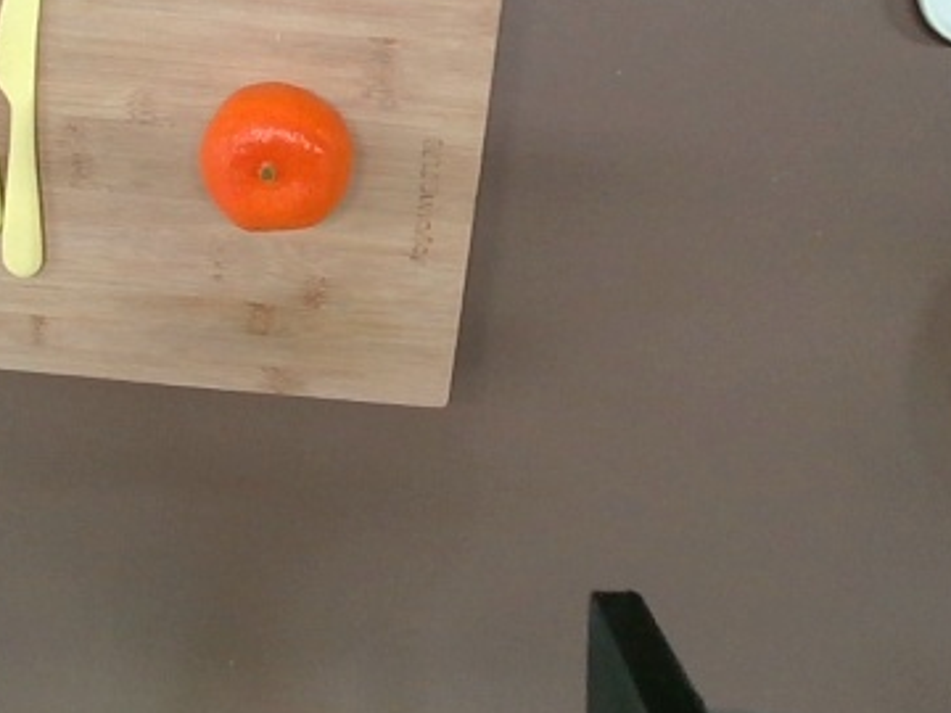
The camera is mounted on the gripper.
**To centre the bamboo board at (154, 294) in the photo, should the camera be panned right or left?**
left

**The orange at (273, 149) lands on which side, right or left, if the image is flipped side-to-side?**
right

